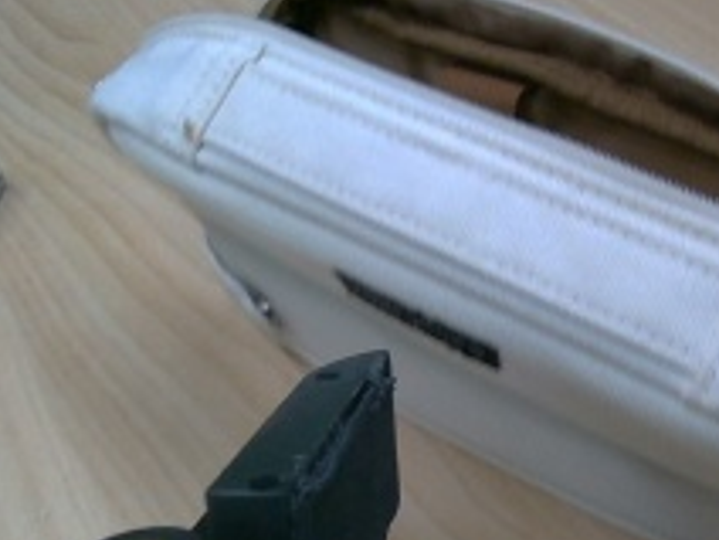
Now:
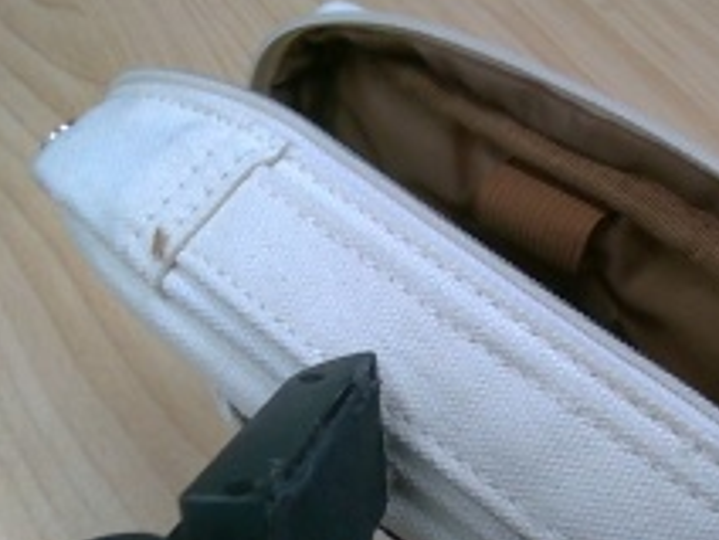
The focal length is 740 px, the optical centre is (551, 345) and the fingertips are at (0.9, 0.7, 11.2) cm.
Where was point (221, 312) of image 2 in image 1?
[240, 168]
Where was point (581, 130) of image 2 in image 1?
[500, 27]
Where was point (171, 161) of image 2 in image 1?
[186, 73]
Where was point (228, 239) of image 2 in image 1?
[236, 116]
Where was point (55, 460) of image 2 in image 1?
[119, 353]
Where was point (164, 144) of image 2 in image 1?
[179, 63]
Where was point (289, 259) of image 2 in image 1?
[281, 119]
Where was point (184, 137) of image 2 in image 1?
[192, 55]
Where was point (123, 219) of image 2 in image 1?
[160, 121]
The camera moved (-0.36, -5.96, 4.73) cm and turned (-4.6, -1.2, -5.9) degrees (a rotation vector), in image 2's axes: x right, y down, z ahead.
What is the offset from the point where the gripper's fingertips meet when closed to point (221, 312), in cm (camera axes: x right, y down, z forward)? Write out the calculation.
Match in image 1: (240, 168)
Lens distortion: small
Without the rotation = (240, 168) rotated by (4.6, 1.2, 5.9) degrees = (274, 75)
Shift in y = 75 - 312 = -237 px
Pixels from centre = 75 - 345 = -270 px
Depth = (focal length * move down - pixels from centre * move ahead) / shift = (740 * (-5.96) - (-270) * 4.73) / (-237) = (-4410.4 - (-1277.1)) / (-237) = -3133.3 / (-237) = 13.2 cm
Right of the camera = (x - centre x) * depth / focal length = (221 - 551) * 13.2 / 740 = -5.9 cm
Down from the camera = (y - centre y) * depth / focal length = (312 - 345) * 13.2 / 740 = -0.6 cm
Offset = (right, down, depth) - fingertips = (-5.9, -0.6, 13.2) - (0.9, 0.7, 11.2) = (-6.8, -1.3, 2.0) cm
If I closed now, would that point be between the fingertips? no
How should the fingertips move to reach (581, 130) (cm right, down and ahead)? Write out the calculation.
Match in image 1: (500, 27)
Lens distortion: small
Without the rotation = (500, 27) rotated by (4.6, 1.2, 5.9) degrees = (551, -49)
Shift in y = -49 - 130 = -179 px
Pixels from centre = -49 - 345 = -394 px
Depth = (focal length * move down - pixels from centre * move ahead) / shift = (740 * (-5.96) - (-394) * 4.73) / (-179) = (-4410.4 - (-1863.62)) / (-179) = -2546.78 / (-179) = 14.2 cm
Right of the camera = (x - centre x) * depth / focal length = (581 - 551) * 14.2 / 740 = 0.6 cm
Down from the camera = (y - centre y) * depth / focal length = (130 - 345) * 14.2 / 740 = -4.1 cm
Offset = (right, down, depth) - fingertips = (0.6, -4.1, 14.2) - (0.9, 0.7, 11.2) = (-0.3, -4.8, 3.0) cm
If I closed now, would that point be between the fingertips? no
